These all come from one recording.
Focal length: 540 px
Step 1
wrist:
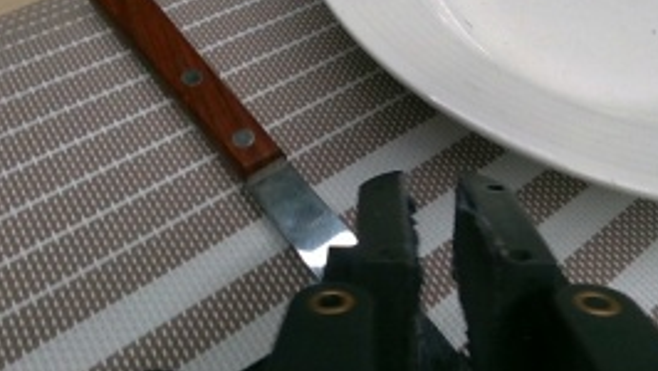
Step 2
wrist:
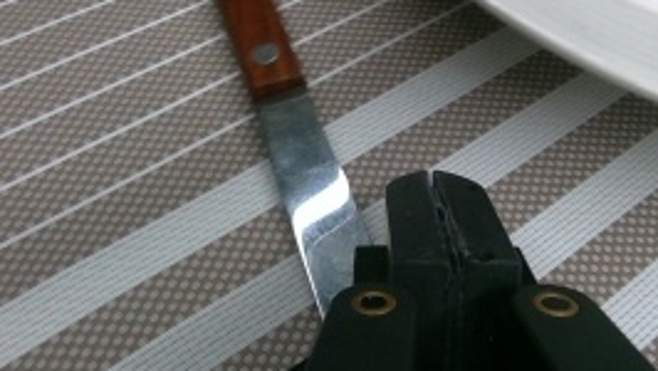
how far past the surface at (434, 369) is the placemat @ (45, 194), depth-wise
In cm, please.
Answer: 5 centimetres
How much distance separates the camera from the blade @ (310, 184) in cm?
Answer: 12 centimetres
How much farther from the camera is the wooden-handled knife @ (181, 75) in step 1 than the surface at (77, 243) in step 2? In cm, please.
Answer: 4 centimetres
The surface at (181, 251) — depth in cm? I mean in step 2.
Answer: 11 centimetres
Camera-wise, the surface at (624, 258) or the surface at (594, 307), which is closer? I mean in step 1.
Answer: the surface at (594, 307)
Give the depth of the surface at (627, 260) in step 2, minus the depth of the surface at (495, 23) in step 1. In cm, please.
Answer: -6 centimetres
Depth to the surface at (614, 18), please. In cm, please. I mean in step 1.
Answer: 17 centimetres
